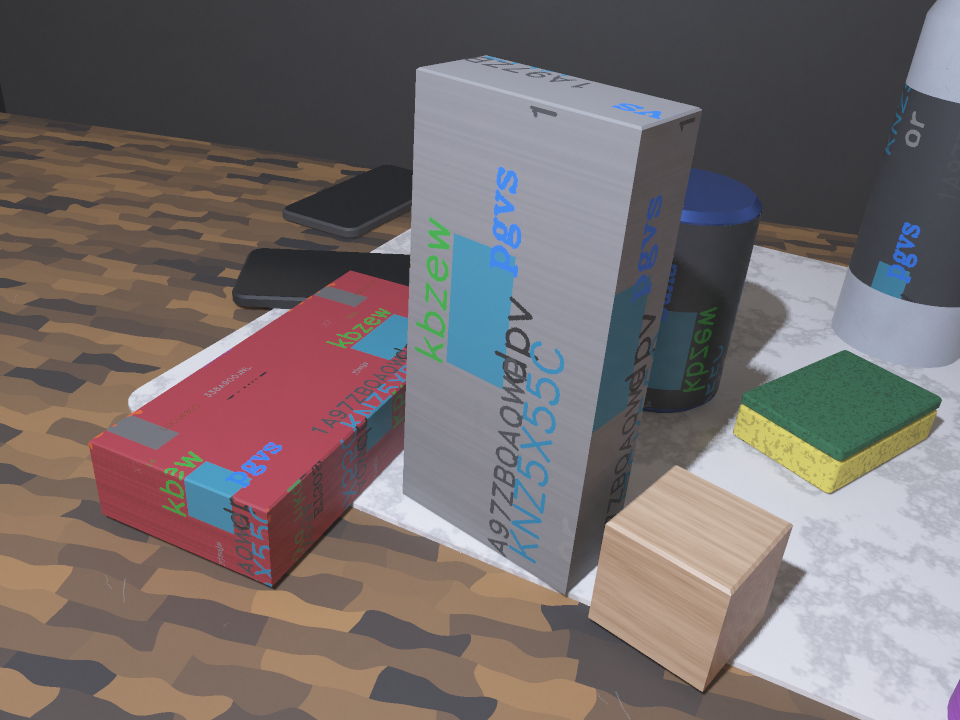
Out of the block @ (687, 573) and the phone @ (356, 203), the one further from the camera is the phone.
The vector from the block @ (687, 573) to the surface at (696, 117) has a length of 14.5 centimetres.
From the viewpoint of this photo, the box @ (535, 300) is 29.2 centimetres away.
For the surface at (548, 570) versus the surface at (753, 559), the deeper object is the surface at (548, 570).
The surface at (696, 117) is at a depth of 26.8 centimetres.
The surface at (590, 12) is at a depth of 87.5 centimetres.
